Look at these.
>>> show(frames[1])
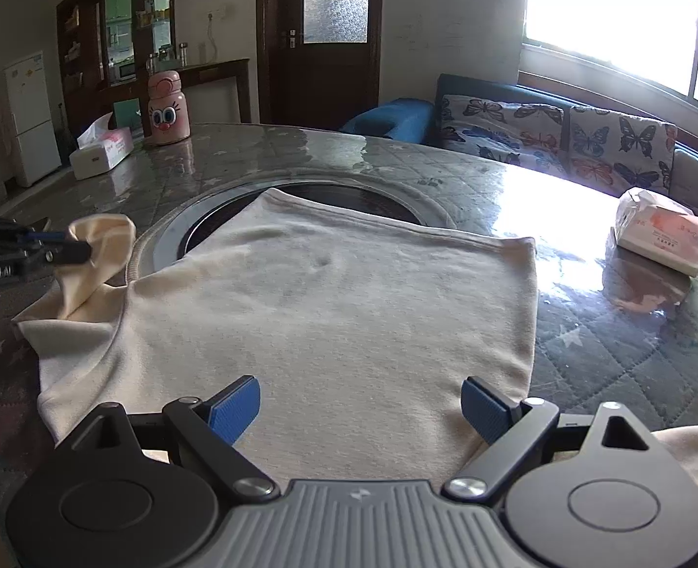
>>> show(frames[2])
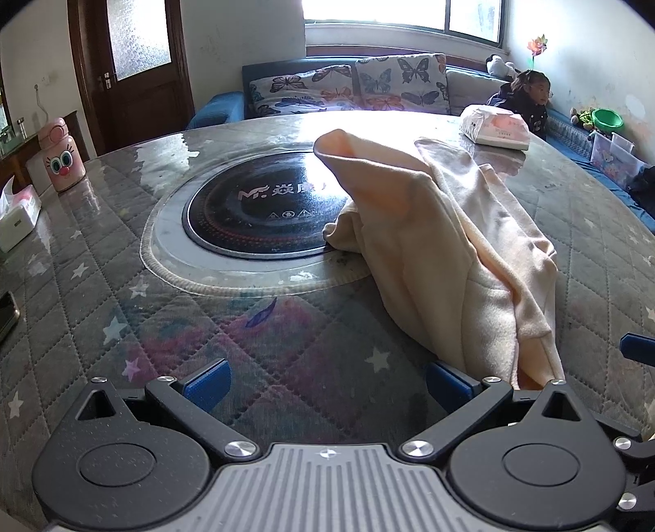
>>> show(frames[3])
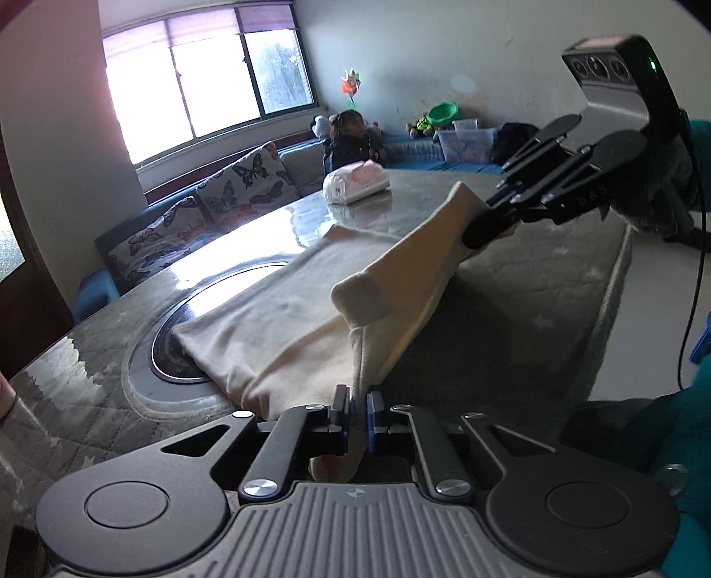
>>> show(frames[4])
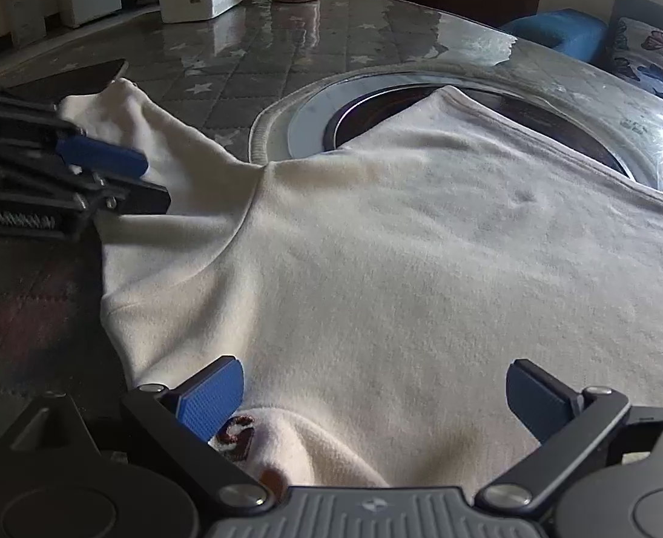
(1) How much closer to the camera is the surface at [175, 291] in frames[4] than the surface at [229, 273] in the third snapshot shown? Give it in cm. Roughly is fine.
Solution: 30 cm
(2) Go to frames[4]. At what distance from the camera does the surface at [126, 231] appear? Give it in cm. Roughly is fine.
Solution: 22 cm
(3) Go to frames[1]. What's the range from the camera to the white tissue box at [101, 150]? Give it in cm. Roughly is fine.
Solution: 50 cm
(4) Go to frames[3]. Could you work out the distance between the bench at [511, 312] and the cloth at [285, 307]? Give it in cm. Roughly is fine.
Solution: 23 cm
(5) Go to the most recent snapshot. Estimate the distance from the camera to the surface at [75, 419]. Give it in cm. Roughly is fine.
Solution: 7 cm
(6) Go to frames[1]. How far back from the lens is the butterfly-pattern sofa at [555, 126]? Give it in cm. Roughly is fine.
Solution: 142 cm
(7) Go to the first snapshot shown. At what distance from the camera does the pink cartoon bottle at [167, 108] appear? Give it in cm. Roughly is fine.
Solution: 59 cm
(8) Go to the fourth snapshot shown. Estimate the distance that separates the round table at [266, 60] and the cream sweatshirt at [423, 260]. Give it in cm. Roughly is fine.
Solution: 31 cm
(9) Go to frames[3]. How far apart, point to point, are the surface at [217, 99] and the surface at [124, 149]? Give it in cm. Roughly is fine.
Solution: 127 cm
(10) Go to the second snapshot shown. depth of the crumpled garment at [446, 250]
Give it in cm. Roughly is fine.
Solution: 17 cm
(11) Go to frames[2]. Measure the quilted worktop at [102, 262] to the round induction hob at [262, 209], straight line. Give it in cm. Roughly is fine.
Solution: 18 cm
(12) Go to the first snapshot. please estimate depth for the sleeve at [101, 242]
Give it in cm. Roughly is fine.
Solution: 22 cm
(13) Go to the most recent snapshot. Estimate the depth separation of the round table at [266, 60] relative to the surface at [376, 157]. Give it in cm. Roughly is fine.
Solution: 15 cm
